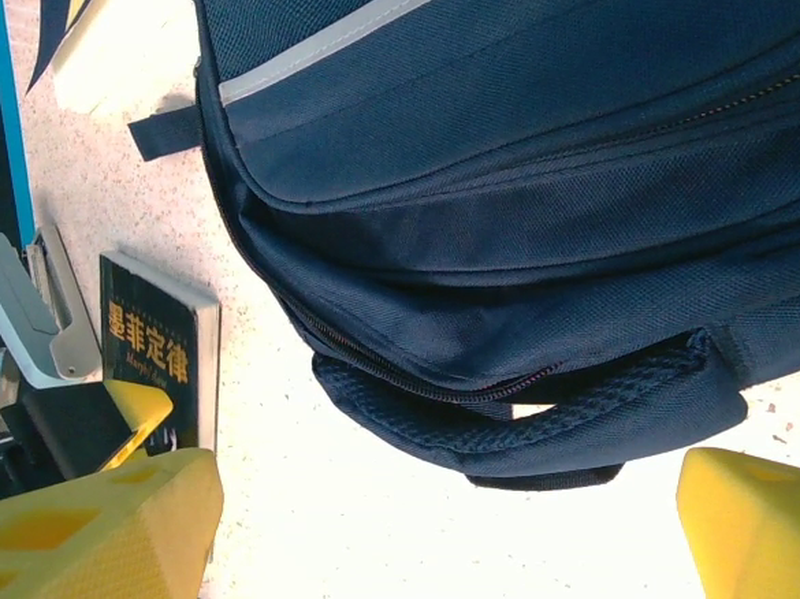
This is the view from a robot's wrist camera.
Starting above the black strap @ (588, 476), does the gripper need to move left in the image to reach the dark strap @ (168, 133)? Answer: yes
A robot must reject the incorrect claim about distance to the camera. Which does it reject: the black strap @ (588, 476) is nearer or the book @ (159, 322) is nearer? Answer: the book is nearer
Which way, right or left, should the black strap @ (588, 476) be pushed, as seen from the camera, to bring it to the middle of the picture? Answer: left
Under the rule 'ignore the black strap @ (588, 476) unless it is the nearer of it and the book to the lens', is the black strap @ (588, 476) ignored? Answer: no
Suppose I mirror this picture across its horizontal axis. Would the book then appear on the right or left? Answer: left
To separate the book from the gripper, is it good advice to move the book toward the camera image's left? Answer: yes
